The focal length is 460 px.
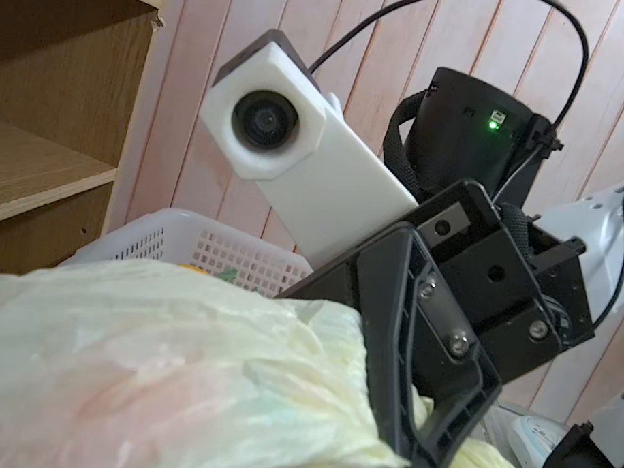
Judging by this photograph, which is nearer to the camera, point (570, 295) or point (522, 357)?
point (522, 357)

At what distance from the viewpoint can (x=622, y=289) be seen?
254 millimetres

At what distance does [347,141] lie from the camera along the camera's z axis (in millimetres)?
165

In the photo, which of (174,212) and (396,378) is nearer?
(396,378)

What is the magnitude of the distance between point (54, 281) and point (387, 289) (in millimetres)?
84

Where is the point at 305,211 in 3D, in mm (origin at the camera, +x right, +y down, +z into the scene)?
(-1, -8, 177)

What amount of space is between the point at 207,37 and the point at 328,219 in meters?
0.531

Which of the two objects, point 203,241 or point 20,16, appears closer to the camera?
point 20,16

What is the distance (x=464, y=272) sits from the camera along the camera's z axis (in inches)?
6.63

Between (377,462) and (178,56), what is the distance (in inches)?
25.12

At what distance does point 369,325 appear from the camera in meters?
0.129

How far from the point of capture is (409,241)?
0.498 feet

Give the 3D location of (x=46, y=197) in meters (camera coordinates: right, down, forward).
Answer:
(-0.189, -0.025, 0.355)

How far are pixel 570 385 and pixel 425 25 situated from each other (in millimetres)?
549

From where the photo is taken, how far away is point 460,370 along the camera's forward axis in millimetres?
149

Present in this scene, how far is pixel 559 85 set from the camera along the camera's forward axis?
0.589 metres

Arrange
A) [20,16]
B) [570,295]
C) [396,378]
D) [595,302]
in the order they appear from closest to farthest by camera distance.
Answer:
[396,378] < [570,295] < [595,302] < [20,16]

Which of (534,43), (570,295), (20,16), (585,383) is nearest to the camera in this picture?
(570,295)

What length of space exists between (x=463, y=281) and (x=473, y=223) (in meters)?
0.021

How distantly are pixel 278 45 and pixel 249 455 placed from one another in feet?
0.379

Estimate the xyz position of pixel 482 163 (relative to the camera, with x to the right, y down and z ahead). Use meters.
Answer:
(0.088, -0.033, 0.226)

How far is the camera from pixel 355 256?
16.3 centimetres

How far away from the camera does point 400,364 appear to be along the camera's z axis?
121 millimetres
